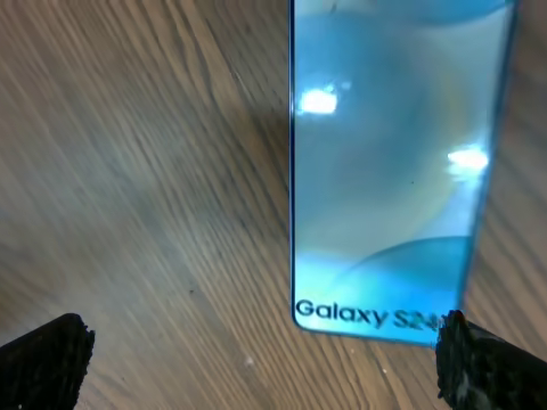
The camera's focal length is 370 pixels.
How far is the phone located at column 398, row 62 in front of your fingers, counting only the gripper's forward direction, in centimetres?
About 7.2 centimetres.

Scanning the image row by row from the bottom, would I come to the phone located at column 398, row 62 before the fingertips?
No.

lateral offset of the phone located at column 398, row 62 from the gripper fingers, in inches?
1.9 inches right.

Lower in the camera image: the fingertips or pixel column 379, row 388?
Pixel column 379, row 388.

